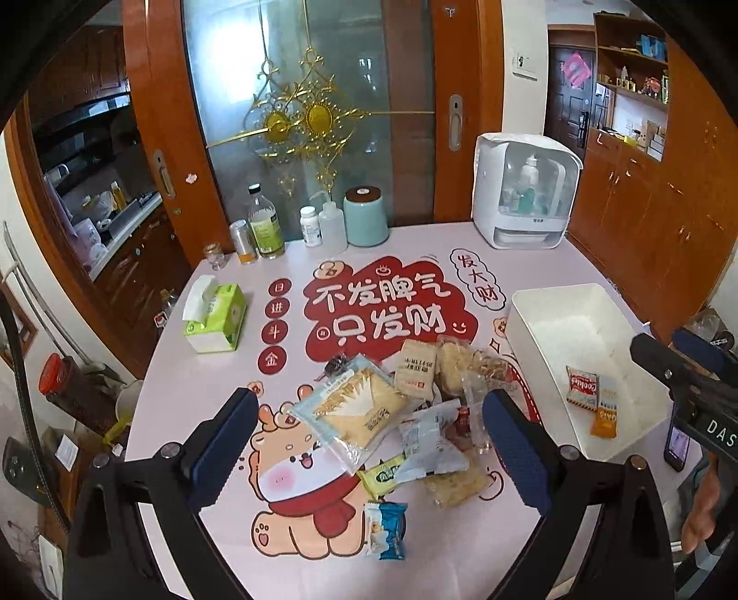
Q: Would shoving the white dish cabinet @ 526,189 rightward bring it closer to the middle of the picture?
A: No.
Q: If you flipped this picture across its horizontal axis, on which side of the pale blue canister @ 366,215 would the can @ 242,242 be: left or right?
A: Left.
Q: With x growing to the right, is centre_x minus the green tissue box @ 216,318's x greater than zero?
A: Yes.
